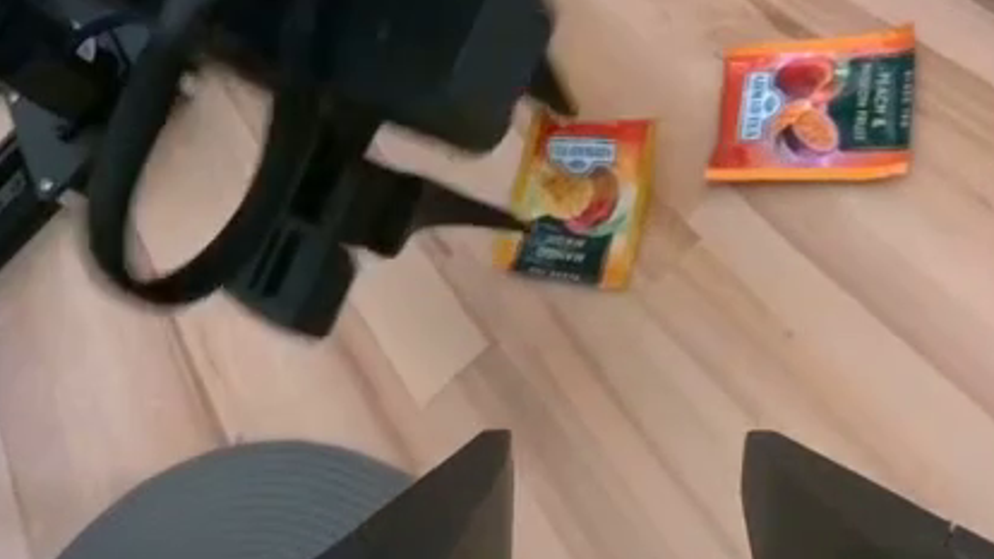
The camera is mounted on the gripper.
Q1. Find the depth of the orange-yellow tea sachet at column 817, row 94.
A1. About 12.1 in.

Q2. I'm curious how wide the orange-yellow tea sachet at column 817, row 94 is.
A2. Close to 2.8 in.

